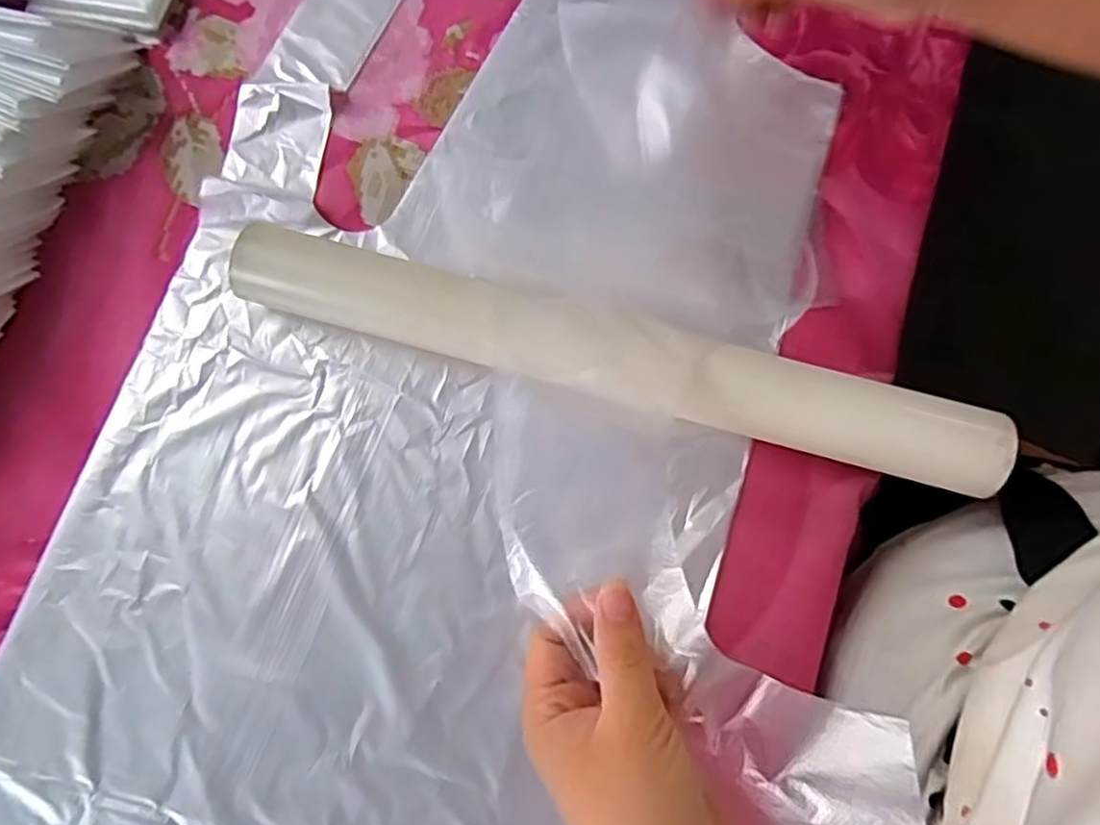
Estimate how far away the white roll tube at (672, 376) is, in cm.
32.5
